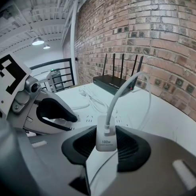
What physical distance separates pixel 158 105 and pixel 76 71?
1.805 m

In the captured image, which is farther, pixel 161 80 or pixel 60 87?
pixel 60 87

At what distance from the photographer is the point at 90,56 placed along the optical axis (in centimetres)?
82.7

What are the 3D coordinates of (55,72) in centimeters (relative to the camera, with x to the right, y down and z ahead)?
(-108.6, -61.8, 133.9)

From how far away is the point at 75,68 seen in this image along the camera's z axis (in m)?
1.350

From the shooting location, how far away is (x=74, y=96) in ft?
1.042

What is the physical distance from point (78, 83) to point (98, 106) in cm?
157.8

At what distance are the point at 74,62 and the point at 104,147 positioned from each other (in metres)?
1.577

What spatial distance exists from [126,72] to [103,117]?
1.555 ft

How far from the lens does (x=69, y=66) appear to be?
1419 millimetres

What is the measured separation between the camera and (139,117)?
188 millimetres

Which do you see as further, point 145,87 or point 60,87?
point 60,87

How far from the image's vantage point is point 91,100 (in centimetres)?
26.9

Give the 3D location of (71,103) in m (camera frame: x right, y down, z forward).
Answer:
(-0.125, 0.024, 0.275)

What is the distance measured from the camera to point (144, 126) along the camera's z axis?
158 mm

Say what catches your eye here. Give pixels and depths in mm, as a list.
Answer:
- white charger [105,140]: 91 mm

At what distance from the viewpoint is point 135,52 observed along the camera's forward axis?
0.313 meters

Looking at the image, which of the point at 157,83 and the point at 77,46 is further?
the point at 77,46
